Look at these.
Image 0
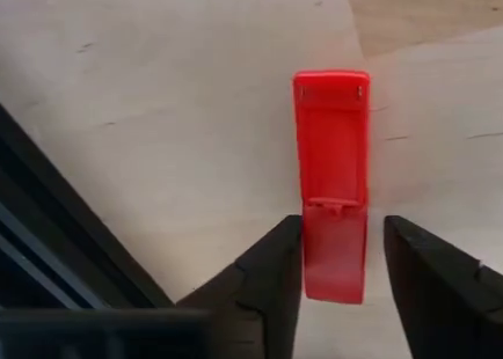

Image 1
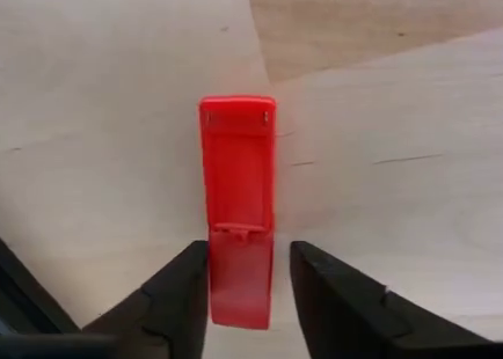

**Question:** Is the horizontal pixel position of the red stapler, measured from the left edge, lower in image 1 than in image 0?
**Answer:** Yes.

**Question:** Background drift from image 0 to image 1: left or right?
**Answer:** Left.

